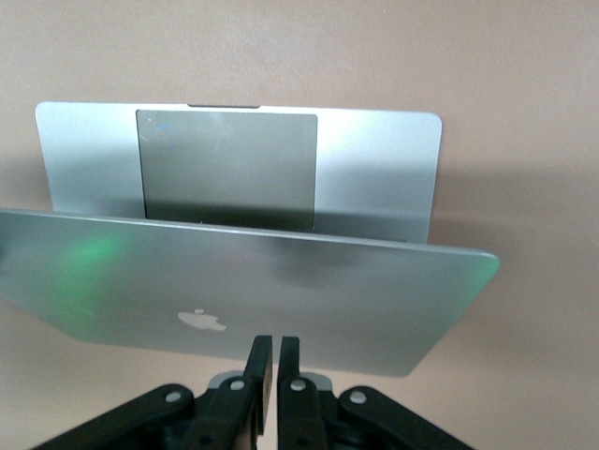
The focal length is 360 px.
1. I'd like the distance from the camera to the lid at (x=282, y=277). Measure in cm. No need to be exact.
Roughly 19 cm.
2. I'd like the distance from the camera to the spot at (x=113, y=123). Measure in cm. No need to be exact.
Roughly 27 cm.
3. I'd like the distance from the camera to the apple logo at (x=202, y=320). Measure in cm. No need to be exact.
Roughly 24 cm.
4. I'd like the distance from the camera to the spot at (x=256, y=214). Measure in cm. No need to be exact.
Roughly 28 cm.
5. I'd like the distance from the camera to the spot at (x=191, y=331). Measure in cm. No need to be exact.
Roughly 26 cm.
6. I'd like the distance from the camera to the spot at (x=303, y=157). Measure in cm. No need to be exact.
Roughly 26 cm.
